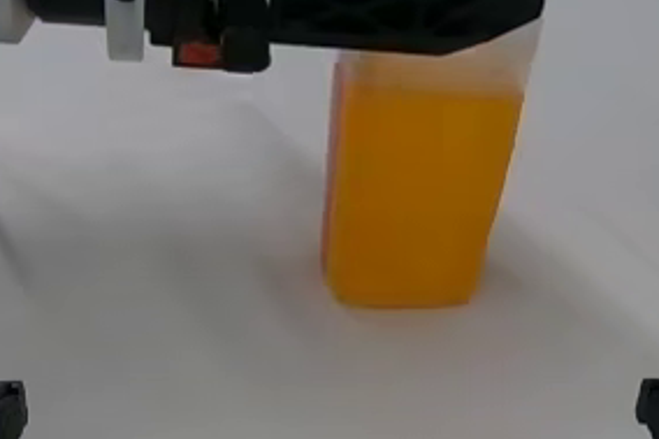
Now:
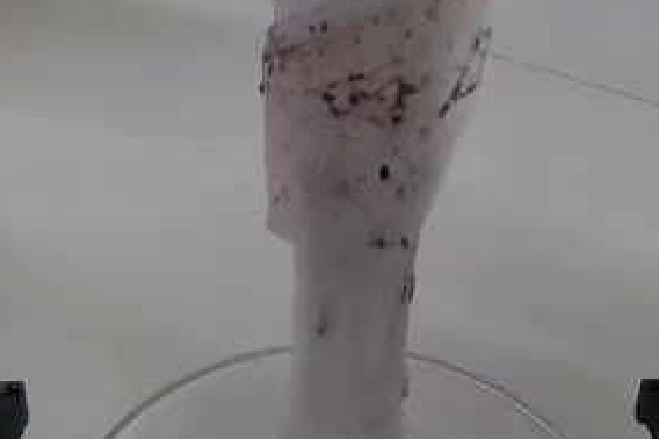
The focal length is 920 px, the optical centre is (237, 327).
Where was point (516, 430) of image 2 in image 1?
out of view
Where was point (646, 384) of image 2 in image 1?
on the gripper
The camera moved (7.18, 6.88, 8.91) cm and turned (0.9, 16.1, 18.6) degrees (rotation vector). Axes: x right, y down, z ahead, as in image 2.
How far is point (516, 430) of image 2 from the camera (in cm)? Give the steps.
In image 1: out of view, so can't triangulate
Estimated depth ≈ 11.5 cm
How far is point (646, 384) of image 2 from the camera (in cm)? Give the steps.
In image 1: it moves with the camera, so can't triangulate
Estimated depth ≈ 10.5 cm
